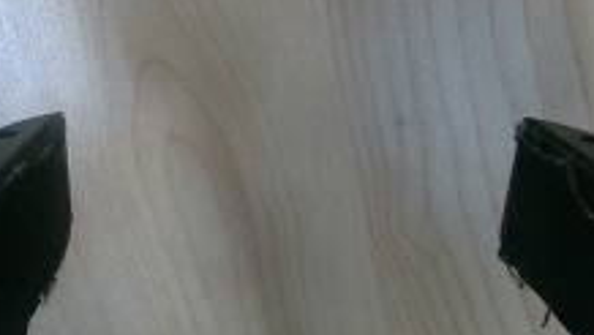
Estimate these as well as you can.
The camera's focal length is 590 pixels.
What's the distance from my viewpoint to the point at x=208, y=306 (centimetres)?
17.4 centimetres

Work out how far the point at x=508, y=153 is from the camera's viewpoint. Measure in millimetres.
179 millimetres

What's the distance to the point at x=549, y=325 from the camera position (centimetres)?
20.5 centimetres

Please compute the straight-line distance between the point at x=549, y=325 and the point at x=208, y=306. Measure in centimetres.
11.1 centimetres

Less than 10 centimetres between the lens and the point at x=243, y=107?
nope

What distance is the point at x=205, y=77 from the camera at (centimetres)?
15.2 centimetres

